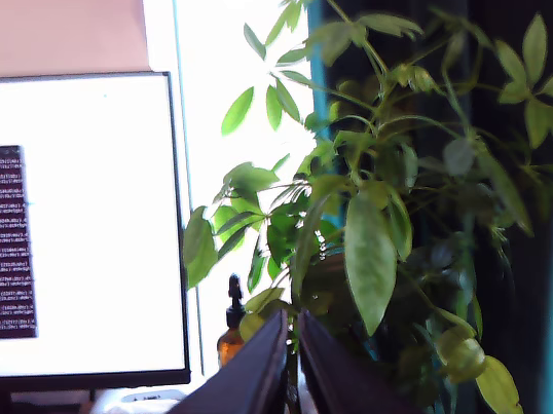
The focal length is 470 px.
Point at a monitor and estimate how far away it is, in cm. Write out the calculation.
Pixel: (68, 290)
Edges: (55, 77), (69, 388)
Apparent size = √((69 - 55)² + (388 - 77)²) = 311 px
True size ≈ 32.5 cm
Distance from the camera = focal length × true size / apparent size = 470 × 32.5 / 311 = 49.1 cm
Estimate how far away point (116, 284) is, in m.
0.49
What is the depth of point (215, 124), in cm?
62.1
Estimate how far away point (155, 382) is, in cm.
50.3
